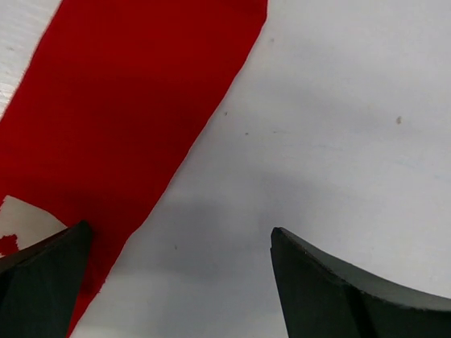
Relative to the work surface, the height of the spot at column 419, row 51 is 0.0 centimetres.
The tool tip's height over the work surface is 2.3 centimetres.
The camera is 16.5 centimetres above the work surface.
